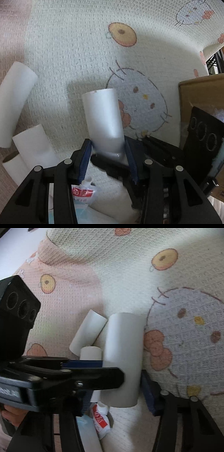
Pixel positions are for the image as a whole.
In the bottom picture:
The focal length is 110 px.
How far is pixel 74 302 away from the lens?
22.7cm

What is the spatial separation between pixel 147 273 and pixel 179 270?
57 millimetres

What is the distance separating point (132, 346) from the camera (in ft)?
0.34

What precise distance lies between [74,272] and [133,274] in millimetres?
125

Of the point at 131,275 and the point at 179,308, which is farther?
the point at 131,275

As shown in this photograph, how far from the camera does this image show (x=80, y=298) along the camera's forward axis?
0.23 m

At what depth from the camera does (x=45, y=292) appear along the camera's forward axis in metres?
0.20

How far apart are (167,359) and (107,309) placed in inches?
6.01

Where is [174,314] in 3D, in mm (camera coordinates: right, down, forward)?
(59, -25, 86)

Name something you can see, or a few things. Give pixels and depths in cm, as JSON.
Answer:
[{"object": "cartoon-print tablecloth", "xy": [194, 335], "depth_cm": 6.6}]

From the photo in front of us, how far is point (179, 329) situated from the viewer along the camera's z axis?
3.11 inches

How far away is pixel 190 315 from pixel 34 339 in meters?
0.29

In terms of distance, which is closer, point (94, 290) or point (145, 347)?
point (145, 347)

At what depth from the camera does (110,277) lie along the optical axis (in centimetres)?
18.7

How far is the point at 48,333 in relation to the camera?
22.1cm

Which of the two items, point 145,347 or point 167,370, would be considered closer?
point 167,370

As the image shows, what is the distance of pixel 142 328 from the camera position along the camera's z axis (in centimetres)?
11.3

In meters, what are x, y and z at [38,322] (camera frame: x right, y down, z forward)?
(-0.184, -0.046, 0.217)
